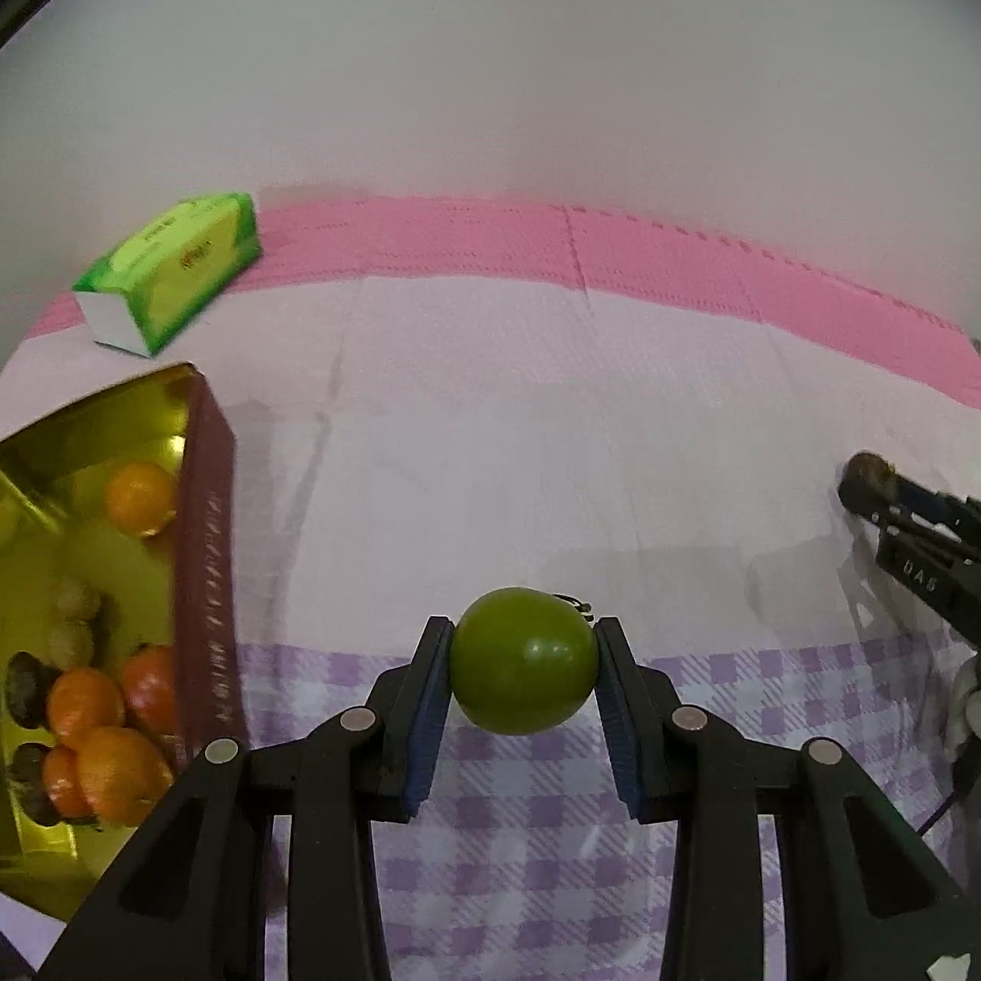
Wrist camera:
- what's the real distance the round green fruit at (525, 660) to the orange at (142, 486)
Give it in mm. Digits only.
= 185
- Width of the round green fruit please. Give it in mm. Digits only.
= 33
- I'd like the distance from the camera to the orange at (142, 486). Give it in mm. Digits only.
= 156
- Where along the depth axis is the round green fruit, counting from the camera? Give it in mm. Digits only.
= 94
